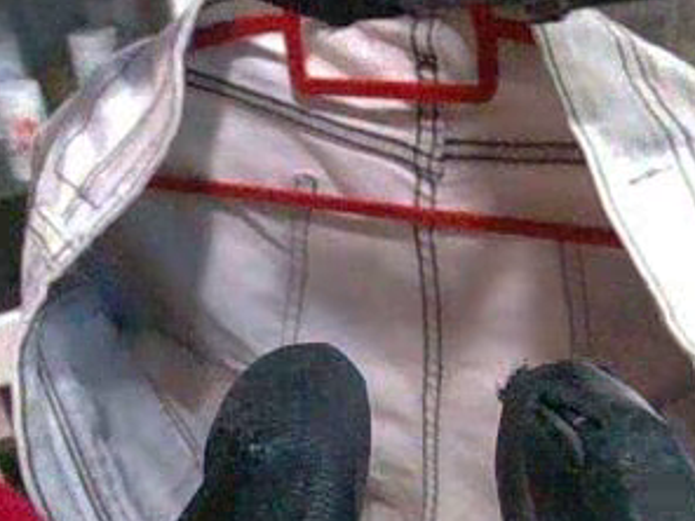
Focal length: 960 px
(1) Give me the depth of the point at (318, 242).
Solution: approximately 36.8 centimeters
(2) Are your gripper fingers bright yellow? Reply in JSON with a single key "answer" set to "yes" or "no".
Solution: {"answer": "no"}
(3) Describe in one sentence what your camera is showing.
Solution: Two dark gripper fingers reach toward a pale garment with dark stitching, which is hanging open on a red hanger.
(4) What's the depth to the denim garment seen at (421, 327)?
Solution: approximately 36.3 centimeters
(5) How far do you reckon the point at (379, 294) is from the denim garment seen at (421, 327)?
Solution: approximately 2.0 centimeters
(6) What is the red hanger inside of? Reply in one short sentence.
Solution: The red hanger is inside a pale garment with dark stitching.
